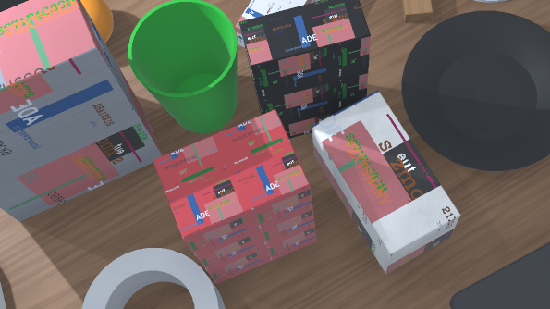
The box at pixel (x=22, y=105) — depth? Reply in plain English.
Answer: I'd estimate 585 mm.
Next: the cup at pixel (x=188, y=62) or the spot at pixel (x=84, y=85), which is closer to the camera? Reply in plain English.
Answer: The spot at pixel (x=84, y=85) is nearer.
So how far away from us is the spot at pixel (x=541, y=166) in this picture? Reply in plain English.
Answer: Roughly 738 mm.
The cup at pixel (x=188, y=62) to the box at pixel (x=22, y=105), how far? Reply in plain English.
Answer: approx 217 mm
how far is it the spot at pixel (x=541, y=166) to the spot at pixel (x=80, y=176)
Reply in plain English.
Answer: My estimate is 412 mm.
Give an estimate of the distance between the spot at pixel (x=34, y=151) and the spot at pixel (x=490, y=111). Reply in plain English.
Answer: 404 mm
